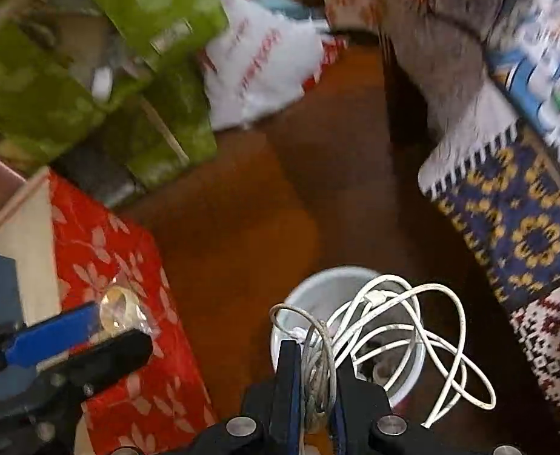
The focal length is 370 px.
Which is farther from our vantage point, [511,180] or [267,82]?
[267,82]

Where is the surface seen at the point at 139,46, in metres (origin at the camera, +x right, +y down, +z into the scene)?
(-0.201, -0.258, 0.461)

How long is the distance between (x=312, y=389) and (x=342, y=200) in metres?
0.619

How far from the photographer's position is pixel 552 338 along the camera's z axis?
240mm

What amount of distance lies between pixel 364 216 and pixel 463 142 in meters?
0.437

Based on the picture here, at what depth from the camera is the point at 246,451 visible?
69 mm

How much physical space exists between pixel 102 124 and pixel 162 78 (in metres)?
0.139

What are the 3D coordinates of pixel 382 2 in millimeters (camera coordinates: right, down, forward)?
(112, -262, 362)

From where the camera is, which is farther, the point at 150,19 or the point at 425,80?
the point at 150,19

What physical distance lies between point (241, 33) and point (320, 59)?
199 millimetres

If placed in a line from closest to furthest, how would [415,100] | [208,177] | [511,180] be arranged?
[511,180] → [415,100] → [208,177]

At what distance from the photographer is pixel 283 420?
0.258 ft

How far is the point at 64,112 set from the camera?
0.495m

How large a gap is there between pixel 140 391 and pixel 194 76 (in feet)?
2.076

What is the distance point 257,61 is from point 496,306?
0.657m

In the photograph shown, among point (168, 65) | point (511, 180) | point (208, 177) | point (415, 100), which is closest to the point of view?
point (511, 180)

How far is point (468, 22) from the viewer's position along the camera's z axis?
254 millimetres

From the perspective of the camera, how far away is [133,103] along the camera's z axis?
632mm

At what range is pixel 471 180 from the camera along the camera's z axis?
0.849 ft

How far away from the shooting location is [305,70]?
0.791 metres

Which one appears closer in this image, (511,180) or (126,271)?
(511,180)

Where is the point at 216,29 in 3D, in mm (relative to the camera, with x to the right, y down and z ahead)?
(-97, -293, 491)

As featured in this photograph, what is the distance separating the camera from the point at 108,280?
0.530 meters
